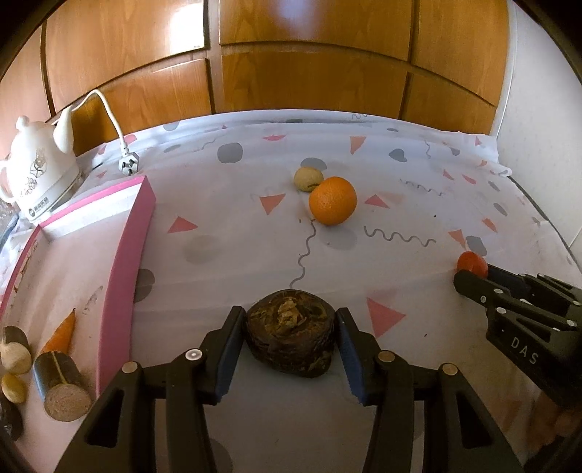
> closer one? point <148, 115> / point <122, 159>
point <122, 159>
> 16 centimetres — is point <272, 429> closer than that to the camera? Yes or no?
yes
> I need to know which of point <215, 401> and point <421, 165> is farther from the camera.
point <421, 165>
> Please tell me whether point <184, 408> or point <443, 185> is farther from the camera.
point <443, 185>
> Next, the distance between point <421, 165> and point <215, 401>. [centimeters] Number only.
35.3
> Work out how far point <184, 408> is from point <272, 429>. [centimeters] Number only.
5.3
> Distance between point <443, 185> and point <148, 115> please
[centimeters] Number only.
50.0
